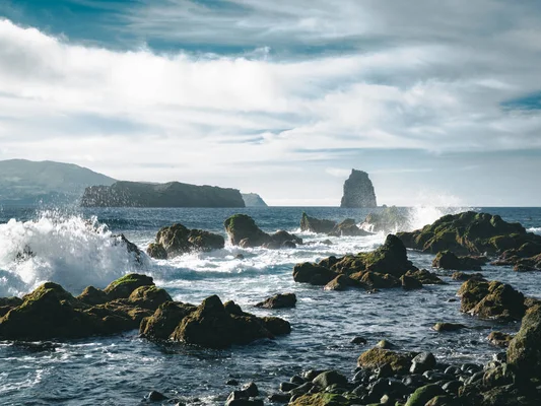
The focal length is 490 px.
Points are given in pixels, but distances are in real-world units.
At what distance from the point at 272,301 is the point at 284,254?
30378 mm

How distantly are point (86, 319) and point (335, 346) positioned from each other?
469 inches

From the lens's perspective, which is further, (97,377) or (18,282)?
(18,282)

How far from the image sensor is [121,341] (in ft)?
72.3

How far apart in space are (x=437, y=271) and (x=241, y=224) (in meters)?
32.5

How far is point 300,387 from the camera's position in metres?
15.5

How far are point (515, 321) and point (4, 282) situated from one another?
3102cm

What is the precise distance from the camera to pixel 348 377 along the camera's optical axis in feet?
56.0

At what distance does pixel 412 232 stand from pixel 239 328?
57.1 meters

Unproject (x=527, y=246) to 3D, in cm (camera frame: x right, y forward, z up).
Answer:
(3128, 5870, -527)

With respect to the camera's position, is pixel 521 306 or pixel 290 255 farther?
pixel 290 255

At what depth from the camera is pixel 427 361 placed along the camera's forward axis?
17420 mm

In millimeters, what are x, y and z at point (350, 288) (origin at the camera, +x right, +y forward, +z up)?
(6169, 37320, -6604)

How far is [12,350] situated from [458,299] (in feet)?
86.9

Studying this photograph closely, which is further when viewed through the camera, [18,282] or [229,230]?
[229,230]

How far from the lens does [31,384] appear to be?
16.5 m

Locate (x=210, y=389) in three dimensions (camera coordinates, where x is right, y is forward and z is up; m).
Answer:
(-1.96, 15.97, -6.10)

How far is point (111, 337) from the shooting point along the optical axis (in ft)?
74.7

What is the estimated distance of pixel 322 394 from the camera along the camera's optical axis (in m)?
13.7

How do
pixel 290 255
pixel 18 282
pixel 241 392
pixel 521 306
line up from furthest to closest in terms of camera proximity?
pixel 290 255 > pixel 18 282 > pixel 521 306 > pixel 241 392

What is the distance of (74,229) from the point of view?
44.1 meters

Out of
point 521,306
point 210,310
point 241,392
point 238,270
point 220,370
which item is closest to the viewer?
point 241,392

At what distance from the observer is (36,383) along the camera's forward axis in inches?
652
